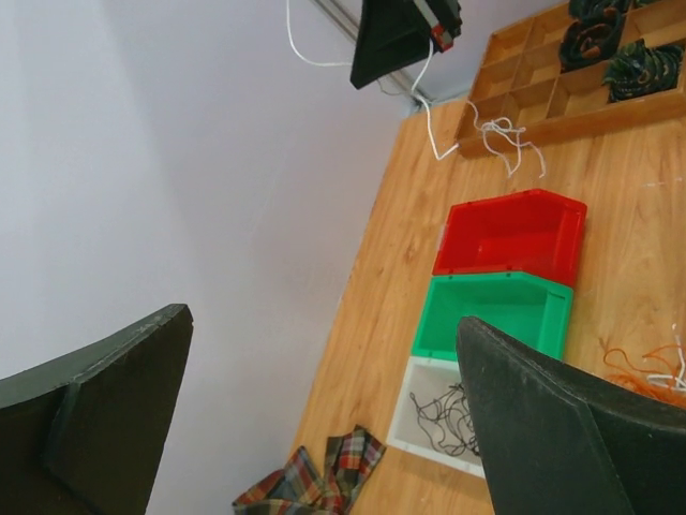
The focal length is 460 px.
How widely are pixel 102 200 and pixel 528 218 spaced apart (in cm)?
61.6

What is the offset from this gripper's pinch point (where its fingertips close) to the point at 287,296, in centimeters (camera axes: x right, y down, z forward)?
(-9.7, 5.3, 71.1)

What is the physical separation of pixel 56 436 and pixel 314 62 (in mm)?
956

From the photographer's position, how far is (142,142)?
2.308 feet

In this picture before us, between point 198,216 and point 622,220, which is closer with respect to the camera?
point 622,220

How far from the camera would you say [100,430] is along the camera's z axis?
3.51 inches

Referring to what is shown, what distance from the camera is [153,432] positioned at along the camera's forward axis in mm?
118

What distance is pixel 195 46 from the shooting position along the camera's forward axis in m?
0.769

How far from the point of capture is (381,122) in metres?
1.044

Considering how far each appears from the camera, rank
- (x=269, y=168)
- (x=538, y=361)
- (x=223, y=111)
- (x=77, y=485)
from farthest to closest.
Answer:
(x=269, y=168), (x=223, y=111), (x=538, y=361), (x=77, y=485)

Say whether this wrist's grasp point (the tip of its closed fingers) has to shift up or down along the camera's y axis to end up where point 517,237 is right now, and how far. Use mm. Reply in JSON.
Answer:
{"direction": "up", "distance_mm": 49}

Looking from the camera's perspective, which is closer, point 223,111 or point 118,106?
point 118,106

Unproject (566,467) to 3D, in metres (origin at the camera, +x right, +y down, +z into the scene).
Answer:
(0.039, 0.037, 0.081)

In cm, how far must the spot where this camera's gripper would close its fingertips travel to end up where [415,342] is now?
51.0

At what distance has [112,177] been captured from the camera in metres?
0.672

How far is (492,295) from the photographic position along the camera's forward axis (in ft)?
2.106

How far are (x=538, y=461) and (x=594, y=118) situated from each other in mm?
691

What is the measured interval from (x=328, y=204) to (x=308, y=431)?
1.426 feet

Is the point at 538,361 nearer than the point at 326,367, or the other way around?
the point at 538,361

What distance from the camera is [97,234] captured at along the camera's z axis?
655 mm

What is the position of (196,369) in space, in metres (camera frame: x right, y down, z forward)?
(-0.237, 0.181, 0.738)

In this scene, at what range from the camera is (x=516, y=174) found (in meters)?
0.759

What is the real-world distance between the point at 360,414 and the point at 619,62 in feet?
2.073

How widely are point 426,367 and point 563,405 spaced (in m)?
0.552

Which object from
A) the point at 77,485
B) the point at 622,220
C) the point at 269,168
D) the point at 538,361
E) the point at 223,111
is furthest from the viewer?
the point at 269,168

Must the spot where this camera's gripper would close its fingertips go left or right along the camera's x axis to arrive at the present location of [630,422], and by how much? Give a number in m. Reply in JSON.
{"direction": "right", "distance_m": 0.048}

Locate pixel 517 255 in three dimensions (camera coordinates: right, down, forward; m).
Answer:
(0.253, -0.002, 0.683)
